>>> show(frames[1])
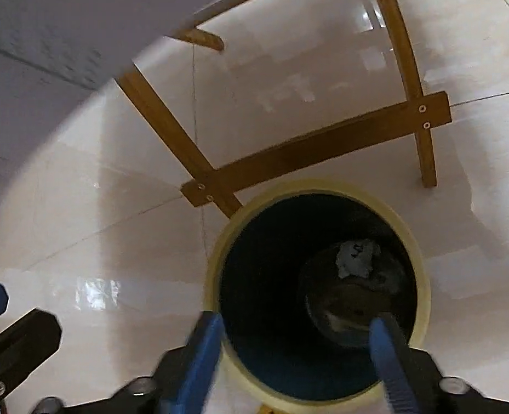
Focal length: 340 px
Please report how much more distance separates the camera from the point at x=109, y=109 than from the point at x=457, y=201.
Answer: about 50.7 cm
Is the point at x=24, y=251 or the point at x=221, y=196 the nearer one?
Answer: the point at x=221, y=196
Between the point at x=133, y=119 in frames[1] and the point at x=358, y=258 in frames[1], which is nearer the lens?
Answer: the point at x=358, y=258 in frames[1]
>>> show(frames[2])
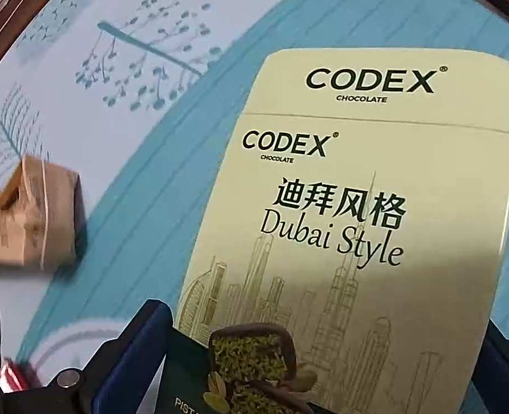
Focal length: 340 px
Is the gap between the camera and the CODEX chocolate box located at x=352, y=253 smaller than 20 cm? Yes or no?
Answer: yes
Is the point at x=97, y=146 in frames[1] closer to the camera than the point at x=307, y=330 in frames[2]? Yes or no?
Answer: no
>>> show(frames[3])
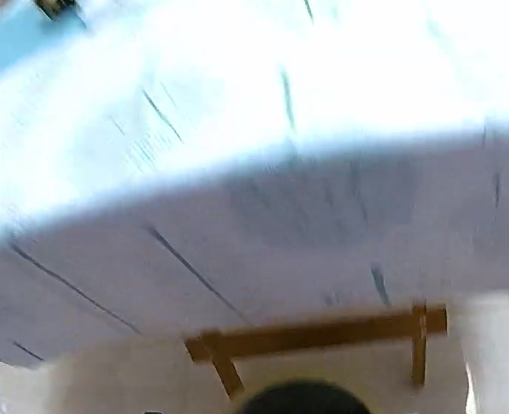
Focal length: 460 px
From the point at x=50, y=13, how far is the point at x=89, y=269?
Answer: about 30.7 cm
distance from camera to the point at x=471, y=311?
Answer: about 73.6 cm
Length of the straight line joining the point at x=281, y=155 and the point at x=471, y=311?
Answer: about 68.9 cm
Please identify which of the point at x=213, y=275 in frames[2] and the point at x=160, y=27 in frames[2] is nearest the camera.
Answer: the point at x=213, y=275 in frames[2]
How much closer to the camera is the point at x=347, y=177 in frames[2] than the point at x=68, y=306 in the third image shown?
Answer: 19.1 cm
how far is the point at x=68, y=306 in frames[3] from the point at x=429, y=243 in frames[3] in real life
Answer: about 23.0 cm
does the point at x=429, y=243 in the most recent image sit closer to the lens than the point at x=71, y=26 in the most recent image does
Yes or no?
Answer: yes
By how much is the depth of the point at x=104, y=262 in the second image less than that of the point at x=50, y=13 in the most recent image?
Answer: 25.9 cm
